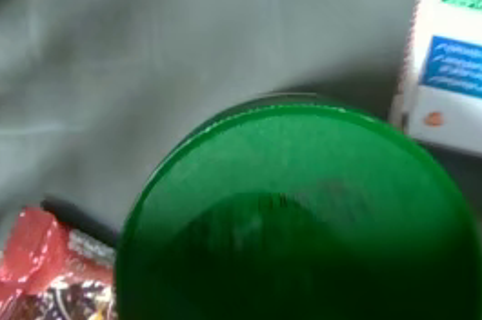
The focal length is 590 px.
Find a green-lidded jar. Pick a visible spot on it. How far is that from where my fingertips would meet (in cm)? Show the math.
Where the fingertips would meet: at (256, 293), depth ≈ 9.5 cm
Green-lidded jar: at (301, 257), depth ≈ 10.0 cm
Forward = object depth − fingertip depth = 10.0 − 9.5 = 0.5 cm
Right of the fingertips ≈ 0.8 cm
Down from the fingertips ≈ -0.4 cm
Straight-line distance = √(forward² + right² + down²) = √(0.5² + 0.8² + (-0.4)²) = 1.0 cm
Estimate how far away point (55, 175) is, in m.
0.187
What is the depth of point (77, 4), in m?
0.187
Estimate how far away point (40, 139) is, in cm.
18.7
